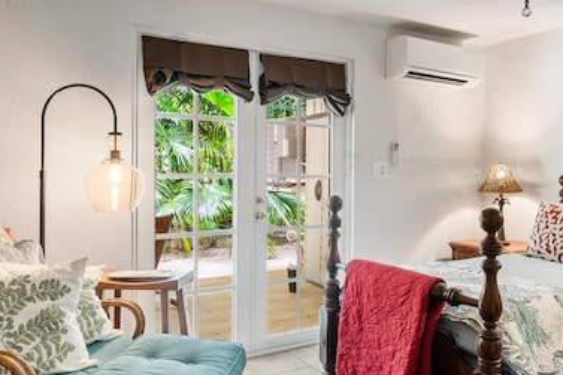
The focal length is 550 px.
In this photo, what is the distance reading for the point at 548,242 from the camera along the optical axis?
10.8ft

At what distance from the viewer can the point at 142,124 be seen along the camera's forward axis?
3297 millimetres

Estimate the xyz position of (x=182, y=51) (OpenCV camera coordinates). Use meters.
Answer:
(-0.58, -0.82, 3.37)

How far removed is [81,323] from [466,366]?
1.57 m

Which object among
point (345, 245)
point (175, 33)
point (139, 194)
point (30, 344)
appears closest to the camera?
point (30, 344)

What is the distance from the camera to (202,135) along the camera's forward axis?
11.6ft

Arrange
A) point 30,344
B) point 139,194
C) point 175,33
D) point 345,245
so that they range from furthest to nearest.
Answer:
1. point 345,245
2. point 175,33
3. point 139,194
4. point 30,344

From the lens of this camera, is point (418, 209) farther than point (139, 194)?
Yes

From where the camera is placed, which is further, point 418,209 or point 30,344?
point 418,209

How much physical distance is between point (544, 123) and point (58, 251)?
3411 millimetres

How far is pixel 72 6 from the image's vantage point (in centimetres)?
310

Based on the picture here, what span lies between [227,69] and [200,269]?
1.27 m

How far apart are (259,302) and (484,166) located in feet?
7.40

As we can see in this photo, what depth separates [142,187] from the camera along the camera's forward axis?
2819 millimetres

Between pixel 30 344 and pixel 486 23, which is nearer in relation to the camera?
pixel 30 344

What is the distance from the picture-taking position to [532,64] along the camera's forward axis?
13.4 ft

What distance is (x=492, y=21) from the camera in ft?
12.3

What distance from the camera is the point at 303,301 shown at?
3.90m

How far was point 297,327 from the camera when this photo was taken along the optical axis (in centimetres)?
387

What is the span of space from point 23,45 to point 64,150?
566mm

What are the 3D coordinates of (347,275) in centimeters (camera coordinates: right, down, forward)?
(31, 42, 256)

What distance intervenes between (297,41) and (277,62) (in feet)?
0.76

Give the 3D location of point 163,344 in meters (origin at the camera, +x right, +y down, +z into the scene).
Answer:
(-0.48, 0.65, 2.33)
